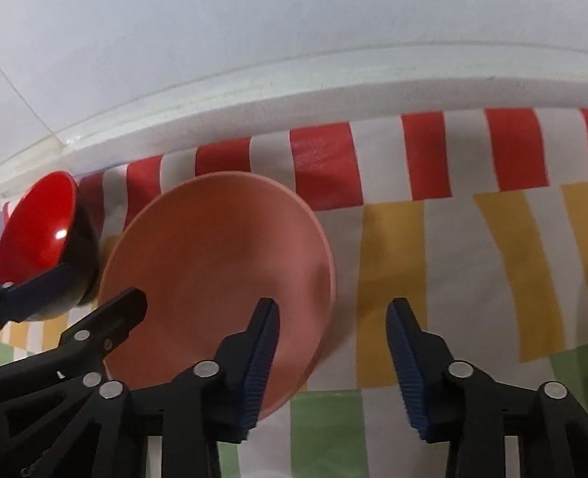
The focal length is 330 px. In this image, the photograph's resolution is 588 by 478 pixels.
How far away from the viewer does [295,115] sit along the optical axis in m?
0.203

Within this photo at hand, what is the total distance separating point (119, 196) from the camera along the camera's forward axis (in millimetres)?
236

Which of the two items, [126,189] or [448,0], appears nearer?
[448,0]

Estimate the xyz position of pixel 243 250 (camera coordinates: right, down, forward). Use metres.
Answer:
(-0.027, 0.006, 0.176)

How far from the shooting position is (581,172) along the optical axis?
6.08 inches

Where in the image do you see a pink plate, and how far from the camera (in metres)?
[219, 277], 0.178 metres

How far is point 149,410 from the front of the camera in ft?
0.235

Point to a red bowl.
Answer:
[37,235]

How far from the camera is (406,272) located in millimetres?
166

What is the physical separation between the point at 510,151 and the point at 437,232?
2.90 inches

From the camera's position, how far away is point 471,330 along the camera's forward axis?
0.143 meters

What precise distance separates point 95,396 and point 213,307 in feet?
0.344

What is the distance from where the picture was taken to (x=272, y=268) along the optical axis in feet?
0.563

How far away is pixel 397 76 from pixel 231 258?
14.7cm

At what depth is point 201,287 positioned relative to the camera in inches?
6.98

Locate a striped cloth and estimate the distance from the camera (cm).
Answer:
(435,235), 17.0 cm

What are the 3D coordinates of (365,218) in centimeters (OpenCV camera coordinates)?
(4.1, -1.1, 18.5)

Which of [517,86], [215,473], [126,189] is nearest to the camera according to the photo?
[215,473]

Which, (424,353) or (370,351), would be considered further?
(370,351)

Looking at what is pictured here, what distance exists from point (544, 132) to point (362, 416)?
201 mm
